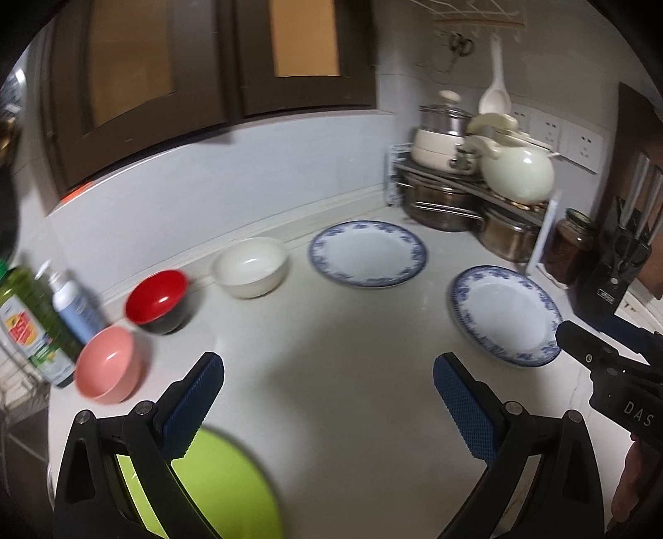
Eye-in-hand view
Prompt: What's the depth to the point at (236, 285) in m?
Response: 0.339 metres.

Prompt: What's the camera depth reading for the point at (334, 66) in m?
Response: 0.436 metres.

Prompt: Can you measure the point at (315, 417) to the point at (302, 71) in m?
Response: 0.618 metres.

